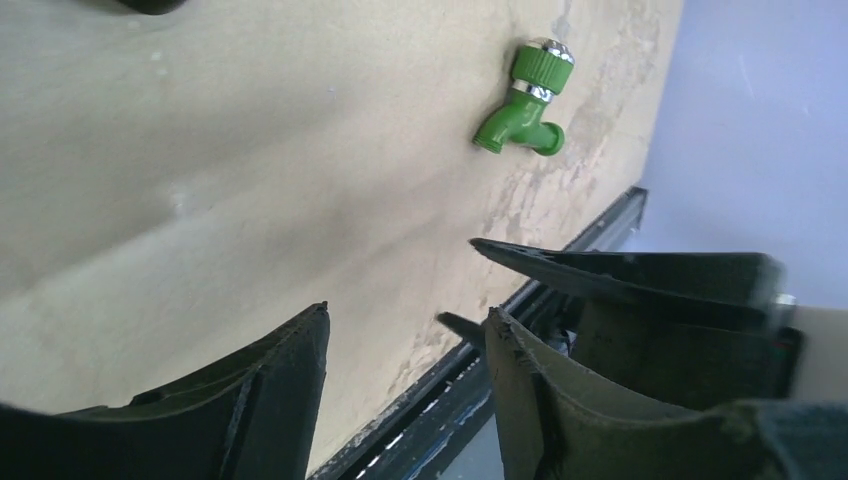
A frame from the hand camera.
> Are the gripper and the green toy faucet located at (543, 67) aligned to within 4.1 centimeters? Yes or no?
no
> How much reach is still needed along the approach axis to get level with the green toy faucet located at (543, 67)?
7.7 inches
